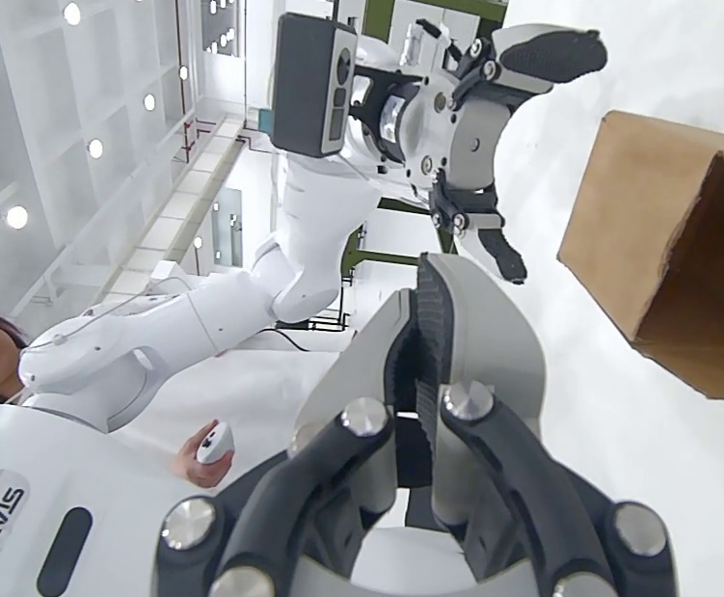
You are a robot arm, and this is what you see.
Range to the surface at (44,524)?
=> 38.9 cm
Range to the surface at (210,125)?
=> 639.5 cm
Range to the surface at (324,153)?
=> 24.6 cm
